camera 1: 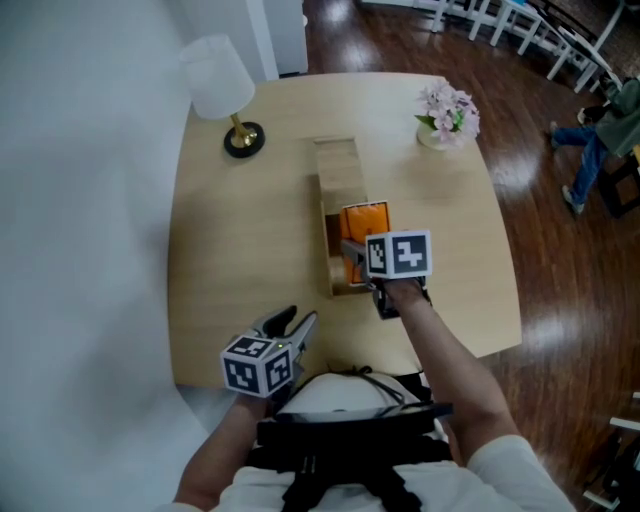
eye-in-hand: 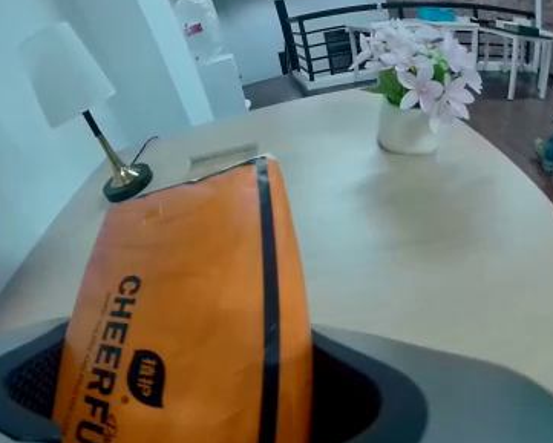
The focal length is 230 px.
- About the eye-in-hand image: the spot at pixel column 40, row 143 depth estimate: 0.386 m
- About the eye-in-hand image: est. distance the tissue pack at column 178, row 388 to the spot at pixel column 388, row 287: 0.235 m
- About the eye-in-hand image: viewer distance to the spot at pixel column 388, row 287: 0.246 m
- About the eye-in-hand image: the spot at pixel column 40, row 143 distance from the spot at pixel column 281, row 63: 5.332 m
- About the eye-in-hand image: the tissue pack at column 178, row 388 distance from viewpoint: 0.063 m
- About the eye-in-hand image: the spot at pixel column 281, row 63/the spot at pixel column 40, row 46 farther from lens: The spot at pixel column 281, row 63
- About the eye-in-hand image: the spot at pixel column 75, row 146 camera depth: 0.524 m
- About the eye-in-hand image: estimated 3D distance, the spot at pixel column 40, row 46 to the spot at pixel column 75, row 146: 0.422 m
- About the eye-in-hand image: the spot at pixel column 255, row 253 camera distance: 0.085 m
